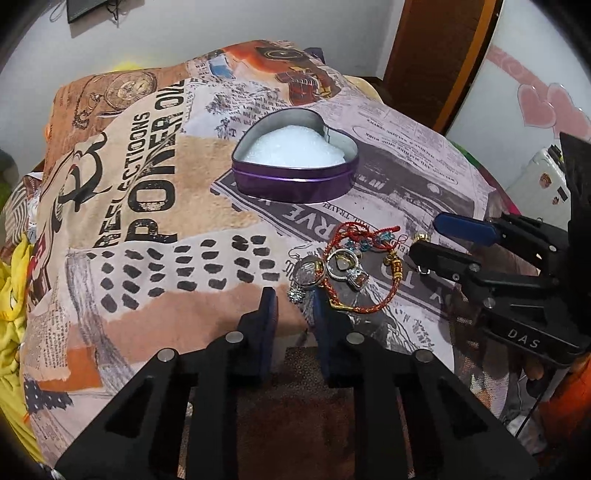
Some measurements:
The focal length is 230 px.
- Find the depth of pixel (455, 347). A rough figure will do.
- 11 centimeters
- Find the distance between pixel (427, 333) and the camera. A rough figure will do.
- 12 centimeters
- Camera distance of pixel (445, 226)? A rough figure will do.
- 15 centimeters
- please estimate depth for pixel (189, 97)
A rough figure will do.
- 24 centimeters
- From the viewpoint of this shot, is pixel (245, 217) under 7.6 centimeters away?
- Nope
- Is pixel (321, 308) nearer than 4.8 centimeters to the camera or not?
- Nope
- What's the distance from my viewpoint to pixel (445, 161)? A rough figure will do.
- 23 centimeters
